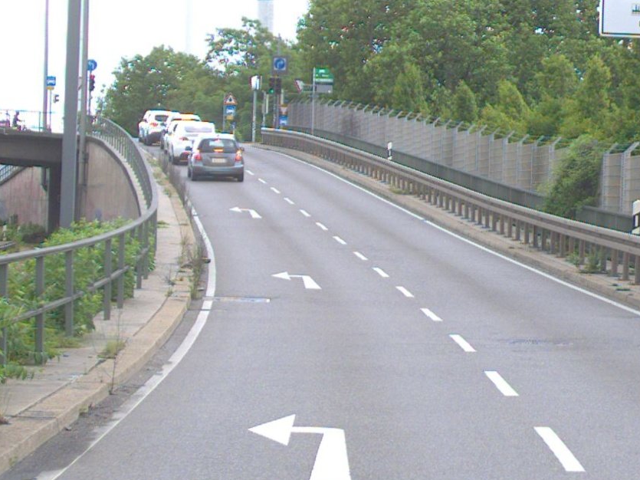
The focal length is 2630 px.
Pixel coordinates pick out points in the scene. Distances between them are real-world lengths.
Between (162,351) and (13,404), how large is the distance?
6.62 m

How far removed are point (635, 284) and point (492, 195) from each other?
975 inches

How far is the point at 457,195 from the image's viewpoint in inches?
2936

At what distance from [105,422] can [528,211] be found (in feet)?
141

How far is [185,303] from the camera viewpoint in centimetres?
3483

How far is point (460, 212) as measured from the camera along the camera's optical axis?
2715 inches

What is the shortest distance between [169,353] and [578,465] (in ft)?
33.7

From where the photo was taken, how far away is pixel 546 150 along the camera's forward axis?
64136 millimetres

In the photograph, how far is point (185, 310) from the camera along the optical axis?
33089mm

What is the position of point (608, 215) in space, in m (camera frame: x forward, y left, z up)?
(52.82, -5.83, 0.48)

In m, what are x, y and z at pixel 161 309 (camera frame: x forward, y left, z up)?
(32.76, 1.97, -0.86)

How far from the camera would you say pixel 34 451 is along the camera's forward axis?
15686 mm

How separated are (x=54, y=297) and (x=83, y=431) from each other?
17.4 feet

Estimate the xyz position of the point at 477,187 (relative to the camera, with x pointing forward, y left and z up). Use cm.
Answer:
(6974, -417, 139)

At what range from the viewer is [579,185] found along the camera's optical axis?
5550 cm

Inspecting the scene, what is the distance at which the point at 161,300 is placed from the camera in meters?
34.6

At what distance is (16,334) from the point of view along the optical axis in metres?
19.5

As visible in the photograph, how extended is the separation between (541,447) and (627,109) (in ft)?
147
